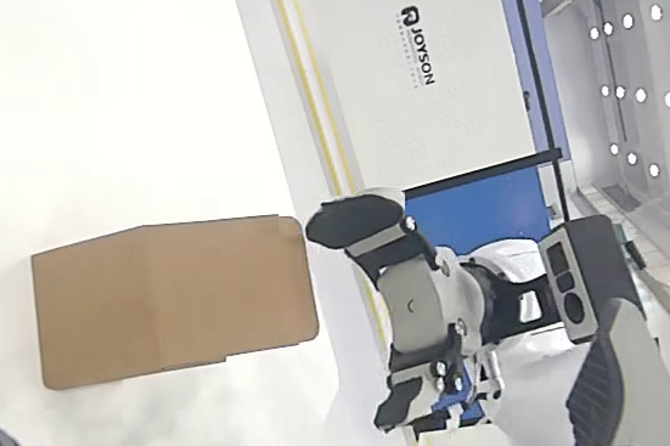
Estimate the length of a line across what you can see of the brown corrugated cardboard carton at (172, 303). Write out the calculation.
Actual size ≈ 8.0 cm
Edges: (158, 226), (184, 366)
Size in the image = √((184 - 158)² + (366 - 226)²) = 142 px
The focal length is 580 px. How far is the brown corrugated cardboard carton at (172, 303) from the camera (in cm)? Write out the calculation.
Depth = focal length × actual size / size in the image = 580 × 8.0 / 142 = 32.7 cm
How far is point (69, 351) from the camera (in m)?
0.332
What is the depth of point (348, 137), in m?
3.128
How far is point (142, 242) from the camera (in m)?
0.316
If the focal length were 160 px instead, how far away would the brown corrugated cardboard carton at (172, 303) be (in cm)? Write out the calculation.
Depth = focal length × actual size / size in the image = 160 × 8.0 / 142 = 9.0 cm
